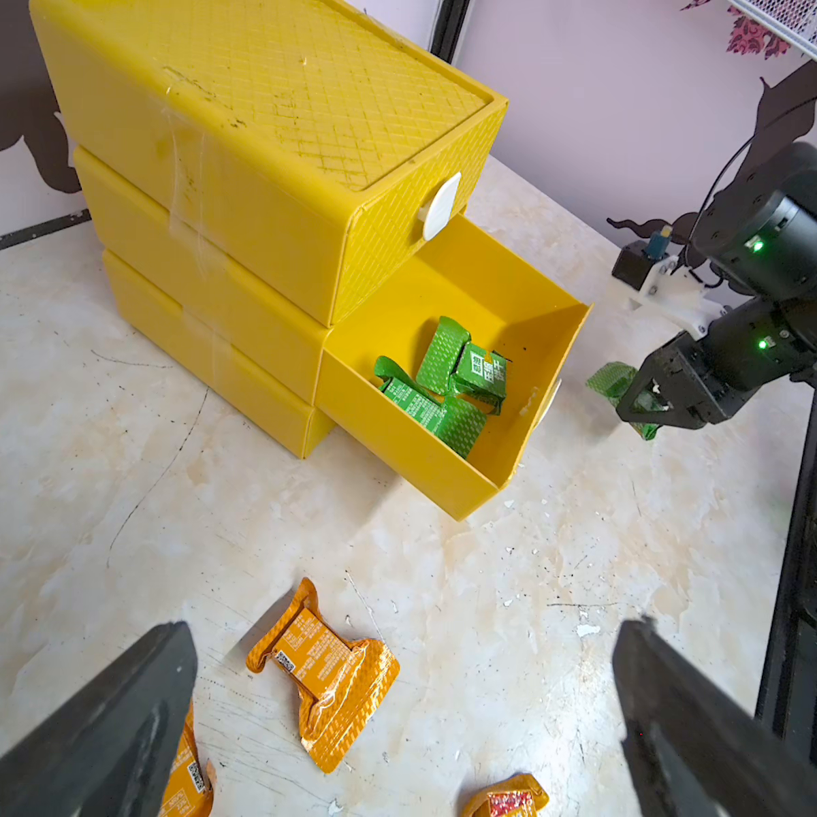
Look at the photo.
Determine how far the end effector tips are from the green packet at pixel (613, 382).
a. 0.427 m b. 0.252 m
Answer: a.
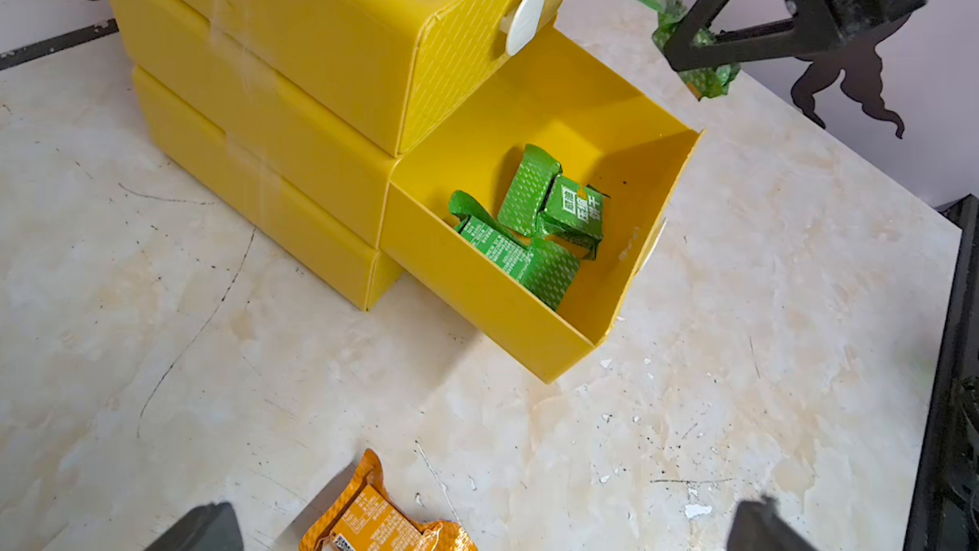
Determine how far the end effector tips are from the green cookie at pixel (710, 78).
a. 0.471 m b. 0.815 m c. 0.272 m
Answer: c.
